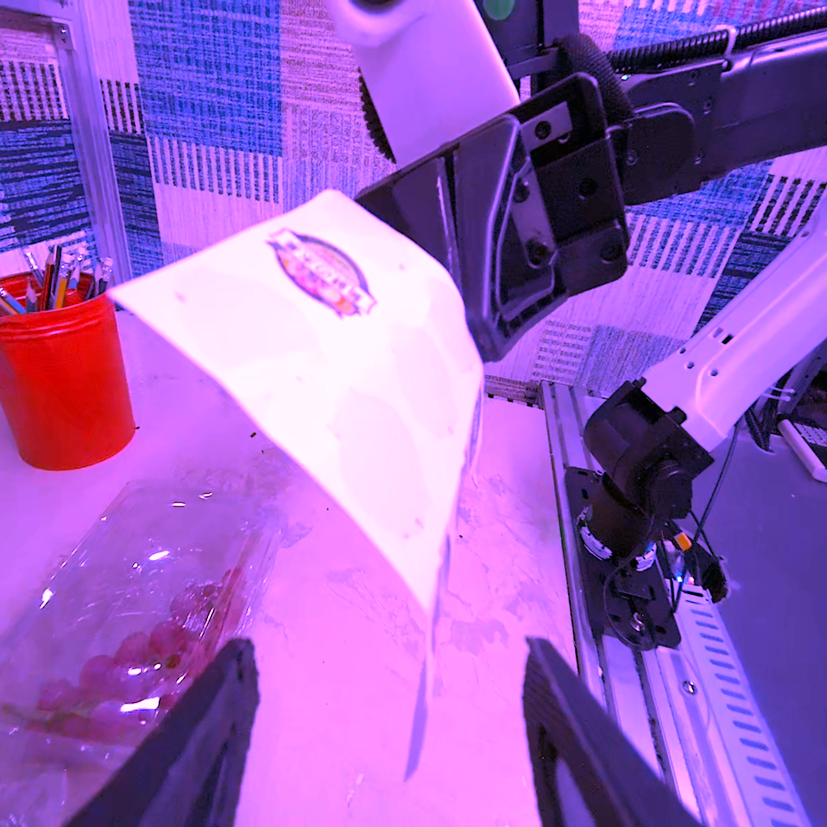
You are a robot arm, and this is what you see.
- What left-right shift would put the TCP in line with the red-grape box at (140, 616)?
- Left 18.5 cm
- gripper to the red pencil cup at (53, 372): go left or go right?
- Left
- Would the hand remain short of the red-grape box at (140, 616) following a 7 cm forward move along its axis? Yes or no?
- Yes
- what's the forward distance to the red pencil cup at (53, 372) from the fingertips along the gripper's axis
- Around 31.1 cm
